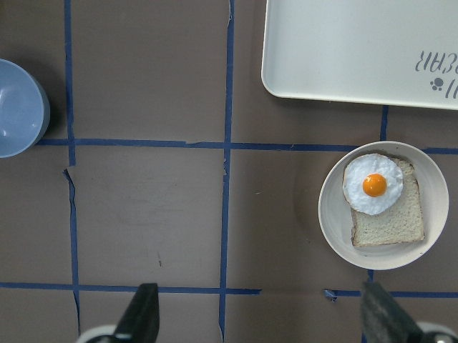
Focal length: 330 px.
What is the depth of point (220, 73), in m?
0.502
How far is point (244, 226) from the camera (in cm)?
53.2
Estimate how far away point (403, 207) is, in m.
0.512
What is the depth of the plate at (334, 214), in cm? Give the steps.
Physical size ≈ 20.0 cm
Edges: (383, 141), (383, 269)
Size in pixels = 269 − 141 = 128 px
Depth = focal length × physical size ÷ size in pixels = 330 × 20.0 ÷ 128 = 51.6 cm
